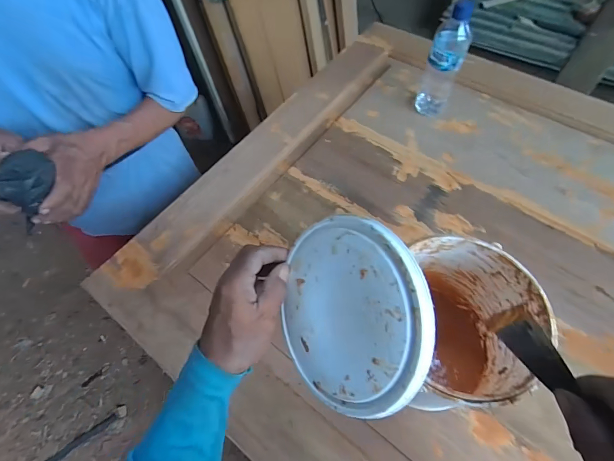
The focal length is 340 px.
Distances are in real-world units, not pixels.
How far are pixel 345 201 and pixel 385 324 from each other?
0.43 m

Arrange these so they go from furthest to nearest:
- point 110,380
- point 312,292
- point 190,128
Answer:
point 190,128 → point 110,380 → point 312,292

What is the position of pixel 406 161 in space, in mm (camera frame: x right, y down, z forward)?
(210, -146, 710)

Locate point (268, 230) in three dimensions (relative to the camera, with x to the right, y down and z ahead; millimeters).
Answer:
(-75, 0, 650)

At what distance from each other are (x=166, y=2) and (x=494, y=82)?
141.3 cm

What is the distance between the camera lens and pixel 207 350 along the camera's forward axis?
12.44 inches

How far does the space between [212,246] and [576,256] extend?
0.65m

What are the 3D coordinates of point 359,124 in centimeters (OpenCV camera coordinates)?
(12.0, -24.4, 77.4)

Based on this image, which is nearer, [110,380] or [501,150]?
[501,150]

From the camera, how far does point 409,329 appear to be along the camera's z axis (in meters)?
0.25

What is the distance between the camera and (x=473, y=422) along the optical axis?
0.47 meters

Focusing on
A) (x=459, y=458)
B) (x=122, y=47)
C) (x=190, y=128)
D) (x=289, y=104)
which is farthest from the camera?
(x=190, y=128)

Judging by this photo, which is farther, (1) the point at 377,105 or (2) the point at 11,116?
(1) the point at 377,105

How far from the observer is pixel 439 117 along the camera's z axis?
0.77 meters

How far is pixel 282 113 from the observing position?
80.2 cm

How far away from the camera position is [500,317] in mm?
312

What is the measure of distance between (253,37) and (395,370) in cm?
180.4

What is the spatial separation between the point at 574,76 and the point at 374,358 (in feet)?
4.41

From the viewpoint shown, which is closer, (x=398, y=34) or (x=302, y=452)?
(x=302, y=452)

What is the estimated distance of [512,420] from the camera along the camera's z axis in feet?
1.64

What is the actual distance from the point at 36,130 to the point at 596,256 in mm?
1022

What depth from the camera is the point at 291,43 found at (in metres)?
1.73

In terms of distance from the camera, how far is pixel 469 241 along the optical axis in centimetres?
40.9
